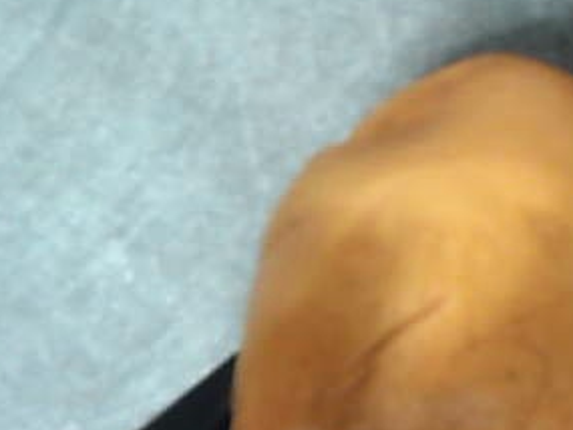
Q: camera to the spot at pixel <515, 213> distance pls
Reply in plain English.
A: It's 8.2 centimetres away.
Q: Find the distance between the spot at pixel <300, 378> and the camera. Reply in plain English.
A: Depth: 8.7 centimetres.
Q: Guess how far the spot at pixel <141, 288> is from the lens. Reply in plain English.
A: 15.2 centimetres from the camera.
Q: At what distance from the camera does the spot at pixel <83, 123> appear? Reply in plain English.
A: The spot at pixel <83, 123> sits about 14.6 centimetres away.
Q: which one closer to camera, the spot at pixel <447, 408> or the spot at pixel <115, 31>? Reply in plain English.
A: The spot at pixel <447, 408> is closest.
